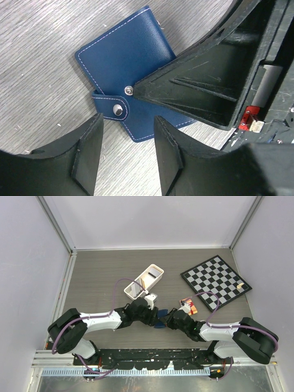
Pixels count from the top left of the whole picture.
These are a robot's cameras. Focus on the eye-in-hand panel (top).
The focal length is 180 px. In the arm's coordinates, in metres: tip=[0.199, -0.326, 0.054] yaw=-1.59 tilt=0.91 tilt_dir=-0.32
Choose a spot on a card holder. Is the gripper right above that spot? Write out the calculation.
Card holder: pixel (125, 62)
Where the gripper would land: (121, 116)
Offset right in the image ≈ 0.000 m
Offset up in the image ≈ 0.047 m
Image right, in the arm's axes = (cos(yaw), sin(yaw)) = (cos(-1.59), sin(-1.59)) = (-0.019, -1.000)
Image up, in the arm's axes = (-sin(yaw), cos(yaw)) = (1.000, -0.019)
Move = offset right × image right + offset up × image up = 0.000 × (-0.019, -1.000) + 0.047 × (1.000, -0.019) = (0.047, -0.001) m
Target = tip + move = (0.199, -0.326) + (0.047, -0.001) = (0.246, -0.327) m
Length of the move = √(0.047² + (-0.001)²) = 0.047 m
Lined up (within 0.02 m)? 0.047 ≥ 0.02, so no
